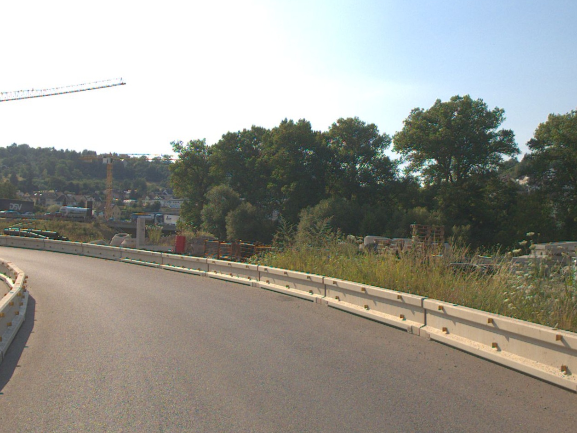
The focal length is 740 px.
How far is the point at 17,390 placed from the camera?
695 centimetres

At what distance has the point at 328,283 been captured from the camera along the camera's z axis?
14.1 metres

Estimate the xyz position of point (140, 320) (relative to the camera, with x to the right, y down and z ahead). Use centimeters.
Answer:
(-241, 162, 1203)

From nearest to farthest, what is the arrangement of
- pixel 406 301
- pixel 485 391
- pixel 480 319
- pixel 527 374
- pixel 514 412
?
pixel 514 412 → pixel 485 391 → pixel 527 374 → pixel 480 319 → pixel 406 301

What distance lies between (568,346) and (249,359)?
3.42m

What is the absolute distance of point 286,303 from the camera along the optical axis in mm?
14265

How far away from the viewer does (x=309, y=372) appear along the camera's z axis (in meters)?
7.73

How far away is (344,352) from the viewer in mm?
8933

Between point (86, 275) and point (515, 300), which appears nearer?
point (515, 300)

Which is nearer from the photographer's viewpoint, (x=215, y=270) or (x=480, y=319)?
(x=480, y=319)

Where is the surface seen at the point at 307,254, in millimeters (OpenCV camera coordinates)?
(454, 861, 17559)

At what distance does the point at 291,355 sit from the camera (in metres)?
8.72

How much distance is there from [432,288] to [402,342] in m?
1.71

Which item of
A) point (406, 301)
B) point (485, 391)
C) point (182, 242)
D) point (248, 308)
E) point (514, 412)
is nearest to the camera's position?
point (514, 412)

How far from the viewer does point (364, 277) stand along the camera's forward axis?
13.9 metres

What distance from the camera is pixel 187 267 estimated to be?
2326cm

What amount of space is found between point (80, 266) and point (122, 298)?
1100 centimetres

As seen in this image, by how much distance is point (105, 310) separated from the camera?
13.1 m

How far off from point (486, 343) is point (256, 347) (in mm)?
2800

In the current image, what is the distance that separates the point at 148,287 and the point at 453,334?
10115 millimetres

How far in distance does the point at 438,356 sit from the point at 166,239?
37771mm

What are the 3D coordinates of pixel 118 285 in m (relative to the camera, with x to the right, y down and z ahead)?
(-4.34, 1.67, 18.81)
